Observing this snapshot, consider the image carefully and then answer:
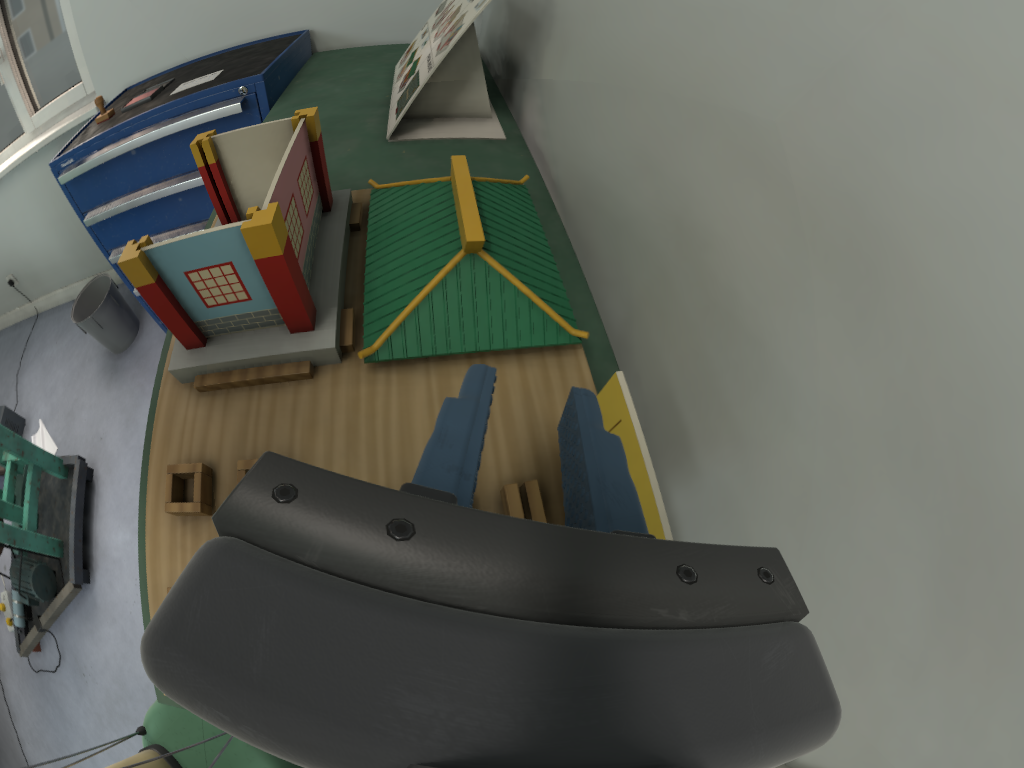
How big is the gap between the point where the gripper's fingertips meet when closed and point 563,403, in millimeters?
182

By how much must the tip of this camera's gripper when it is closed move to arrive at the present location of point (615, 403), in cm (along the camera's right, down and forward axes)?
(5.3, 0.6, 6.6)

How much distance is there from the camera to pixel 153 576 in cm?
19.5

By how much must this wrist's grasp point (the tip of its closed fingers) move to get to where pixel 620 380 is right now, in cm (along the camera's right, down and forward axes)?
(5.4, -0.8, 5.9)

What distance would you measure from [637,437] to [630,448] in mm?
11

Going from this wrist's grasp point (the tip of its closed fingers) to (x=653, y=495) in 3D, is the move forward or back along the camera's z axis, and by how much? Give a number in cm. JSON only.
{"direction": "forward", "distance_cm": 3.2}

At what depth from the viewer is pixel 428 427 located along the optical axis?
0.988 ft

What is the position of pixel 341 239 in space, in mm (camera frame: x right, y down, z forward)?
(-170, -144, 344)

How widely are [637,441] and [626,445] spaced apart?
0.53 inches

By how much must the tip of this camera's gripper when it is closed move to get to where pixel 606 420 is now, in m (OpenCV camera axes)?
(0.051, 0.017, 0.080)

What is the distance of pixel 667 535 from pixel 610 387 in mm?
91

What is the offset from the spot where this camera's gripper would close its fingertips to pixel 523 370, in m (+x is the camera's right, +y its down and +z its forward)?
(0.004, -0.017, 0.186)

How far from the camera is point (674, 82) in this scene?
0.755ft

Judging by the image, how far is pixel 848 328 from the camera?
5.81 inches

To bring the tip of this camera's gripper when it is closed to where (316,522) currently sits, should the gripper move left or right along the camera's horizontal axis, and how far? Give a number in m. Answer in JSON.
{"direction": "left", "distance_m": 0.037}

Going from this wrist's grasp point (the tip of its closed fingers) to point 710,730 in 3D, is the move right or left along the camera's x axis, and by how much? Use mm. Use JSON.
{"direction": "right", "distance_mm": 20}

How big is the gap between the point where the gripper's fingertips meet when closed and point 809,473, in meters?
0.178

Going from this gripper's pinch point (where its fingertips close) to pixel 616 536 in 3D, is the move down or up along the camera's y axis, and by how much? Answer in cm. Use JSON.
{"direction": "down", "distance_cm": 2.2}

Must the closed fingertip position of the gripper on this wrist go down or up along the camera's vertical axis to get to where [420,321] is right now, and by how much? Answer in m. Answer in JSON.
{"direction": "up", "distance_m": 0.056}

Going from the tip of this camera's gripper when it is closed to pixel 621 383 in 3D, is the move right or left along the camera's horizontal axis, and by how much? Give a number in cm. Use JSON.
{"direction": "right", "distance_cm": 5.5}
